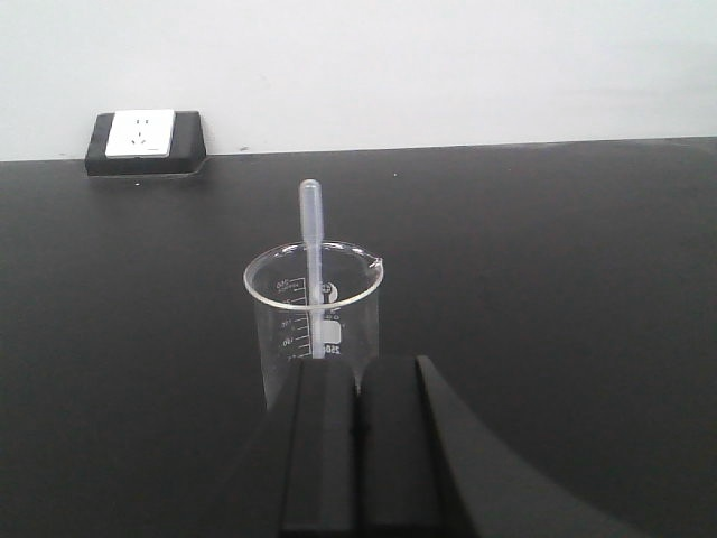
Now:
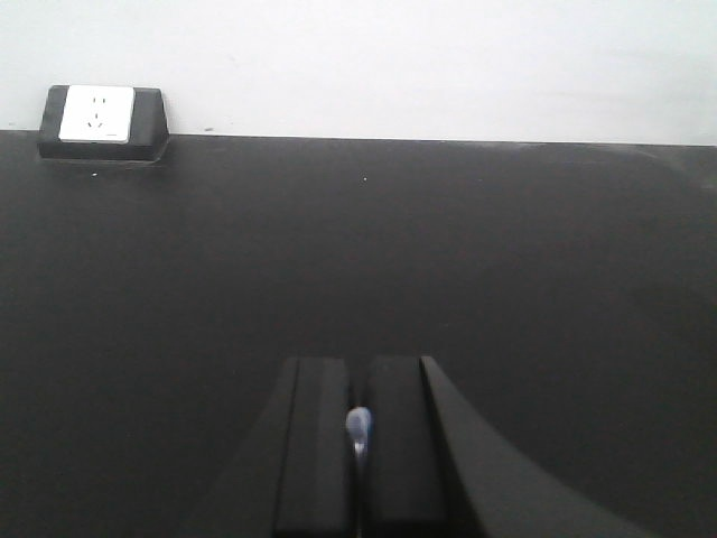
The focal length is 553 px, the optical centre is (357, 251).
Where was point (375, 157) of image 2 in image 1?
[403, 160]
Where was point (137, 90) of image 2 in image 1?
[177, 112]
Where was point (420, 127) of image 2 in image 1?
[446, 133]
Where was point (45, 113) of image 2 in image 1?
[93, 136]
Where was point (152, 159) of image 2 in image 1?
[191, 171]
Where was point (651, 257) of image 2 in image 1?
[693, 214]
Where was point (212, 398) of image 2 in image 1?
[250, 329]
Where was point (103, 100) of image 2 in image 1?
[146, 121]
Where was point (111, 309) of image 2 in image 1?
[151, 272]
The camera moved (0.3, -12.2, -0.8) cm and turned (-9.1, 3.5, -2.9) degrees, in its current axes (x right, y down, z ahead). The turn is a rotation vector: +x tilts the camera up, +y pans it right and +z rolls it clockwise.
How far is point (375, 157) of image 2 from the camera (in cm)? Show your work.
Match in image 1: (403, 160)
Lens distortion: small
Corrected for the turn = (403, 160) rotated by (9.1, -3.5, 2.9) degrees = (377, 69)
Disparity in y = 69 - 157 = -88 px
Pixels from centre = 69 - 251 = -182 px
Depth = (focal length * move down - pixels from centre * move ahead) / disparity = (553 * (-12.2) - (-182) * (-0.8)) / (-88) = (-6746.6 - 145.6) / (-88) = -6892.2 / (-88) = 78.3 cm
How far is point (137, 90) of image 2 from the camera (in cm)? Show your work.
Match in image 1: (177, 112)
Lens distortion: small
Corrected for the turn = (177, 112) rotated by (9.1, -3.5, 2.9) degrees = (137, -1)
Disparity in y = -1 - 90 = -91 px
Pixels from centre = -1 - 251 = -252 px
Depth = (focal length * move down - pixels from centre * move ahead) / disparity = (553 * (-12.2) - (-252) * (-0.8)) / (-91) = (-6746.6 - 201.6) / (-91) = -6948.2 / (-91) = 76.4 cm
